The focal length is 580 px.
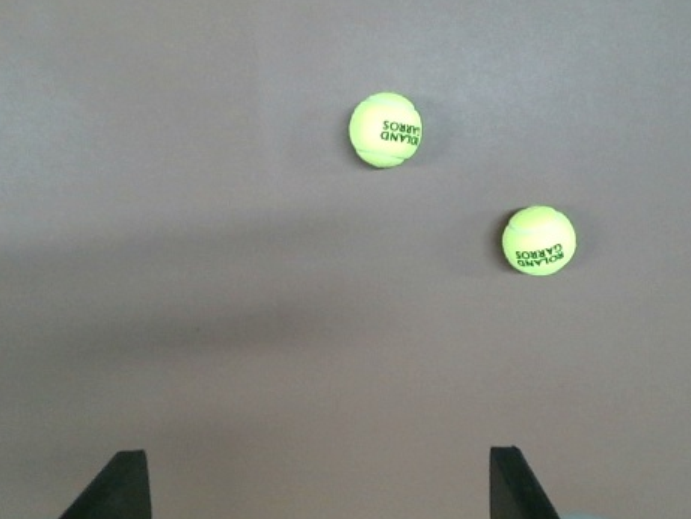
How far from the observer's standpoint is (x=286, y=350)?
62.6 cm

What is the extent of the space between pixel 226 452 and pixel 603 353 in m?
0.43

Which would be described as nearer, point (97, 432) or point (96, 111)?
point (96, 111)

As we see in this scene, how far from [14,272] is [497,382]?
529mm

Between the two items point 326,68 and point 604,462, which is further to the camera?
point 604,462

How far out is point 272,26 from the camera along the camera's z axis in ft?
1.83

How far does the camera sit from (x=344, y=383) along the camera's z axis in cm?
63.2

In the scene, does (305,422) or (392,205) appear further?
(305,422)

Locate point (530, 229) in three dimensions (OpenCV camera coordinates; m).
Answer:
(0.173, -0.028, 0.539)

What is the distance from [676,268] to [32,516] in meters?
0.77

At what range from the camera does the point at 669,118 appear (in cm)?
56.3

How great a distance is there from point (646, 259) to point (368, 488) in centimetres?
39.2

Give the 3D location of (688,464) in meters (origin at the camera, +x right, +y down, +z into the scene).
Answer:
(0.386, 0.230, 0.641)

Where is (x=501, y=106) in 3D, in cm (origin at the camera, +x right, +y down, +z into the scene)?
(15.5, -15.1, 56.7)

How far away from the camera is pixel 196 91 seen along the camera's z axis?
0.57m

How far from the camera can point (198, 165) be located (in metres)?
0.59

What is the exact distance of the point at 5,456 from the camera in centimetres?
66.1

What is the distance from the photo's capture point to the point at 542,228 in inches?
21.09

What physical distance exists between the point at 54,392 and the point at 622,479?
642 mm

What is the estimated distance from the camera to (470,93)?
56.5cm

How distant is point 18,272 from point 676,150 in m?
0.69
